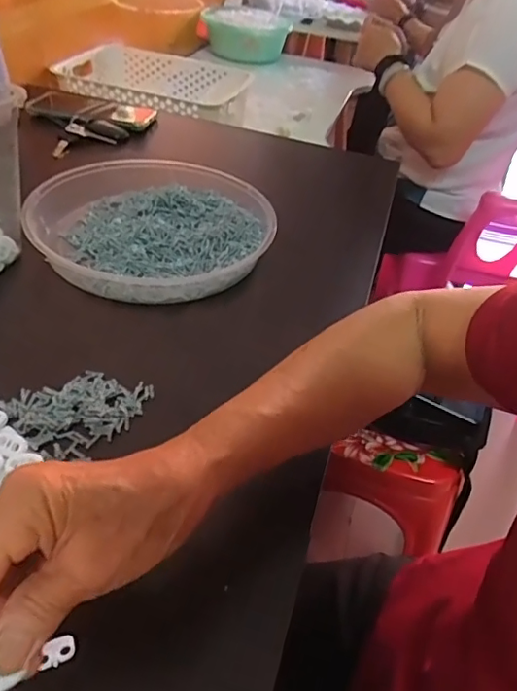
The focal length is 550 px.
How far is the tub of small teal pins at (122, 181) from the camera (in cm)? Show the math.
Opposite edges: (23, 231), (276, 231)
Real size ~ 25.2 cm
Apparent size = 276 - 23 = 253 px
Depth = focal length * real size / apparent size = 550 * 25.2 / 253 = 54.8 cm
